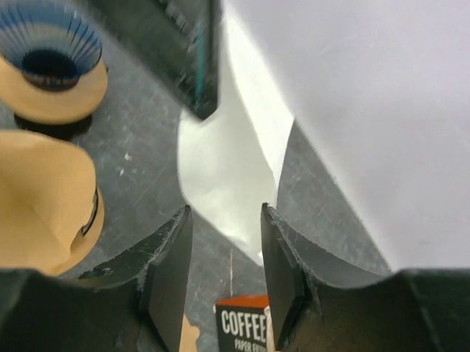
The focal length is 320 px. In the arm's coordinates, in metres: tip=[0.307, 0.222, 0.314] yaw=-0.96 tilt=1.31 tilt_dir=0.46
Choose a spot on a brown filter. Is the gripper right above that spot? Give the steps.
Brown filter: at (20, 209)
Going straight down, the gripper lands at: (109, 269)
Error right in the picture ≈ -0.100 m
Error up in the picture ≈ 0.036 m
Picture right, in the arm's axes = (cos(yaw), sin(yaw)) = (cos(-0.96), sin(-0.96)) = (0.574, -0.819)
Picture up, in the arm's axes = (-sin(yaw), cos(yaw)) = (0.819, 0.574)
Move = error right * picture right + error up * picture up = -0.100 * (0.574, -0.819) + 0.036 * (0.819, 0.574) = (-0.028, 0.103) m
Goal = tip + move = (0.307, 0.222) + (-0.028, 0.103) = (0.279, 0.325) m
Distance to move = sqrt((-0.028)^2 + 0.103^2) = 0.107 m
Lined up (within 0.02 m)? 0.107 >= 0.02, so no
